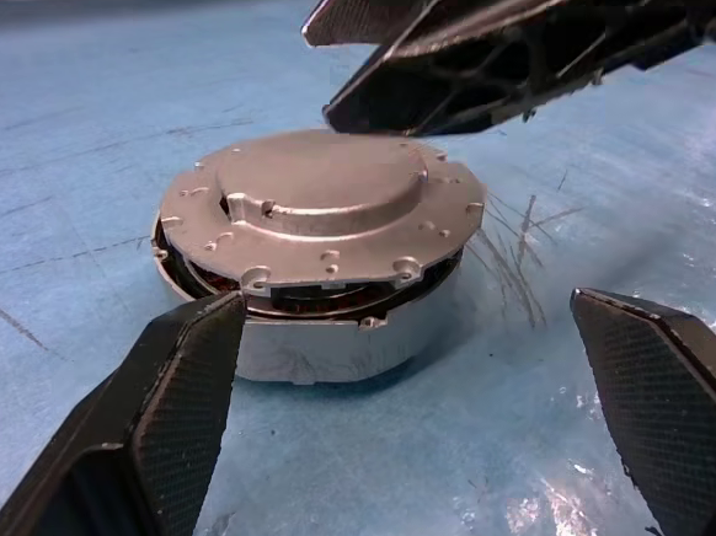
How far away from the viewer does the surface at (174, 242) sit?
0.124 m
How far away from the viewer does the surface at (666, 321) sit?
0.075 m
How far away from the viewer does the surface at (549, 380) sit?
0.144 m
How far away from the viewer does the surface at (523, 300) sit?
0.171 m
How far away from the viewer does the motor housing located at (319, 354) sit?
0.122 m
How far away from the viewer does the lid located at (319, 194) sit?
0.128 m
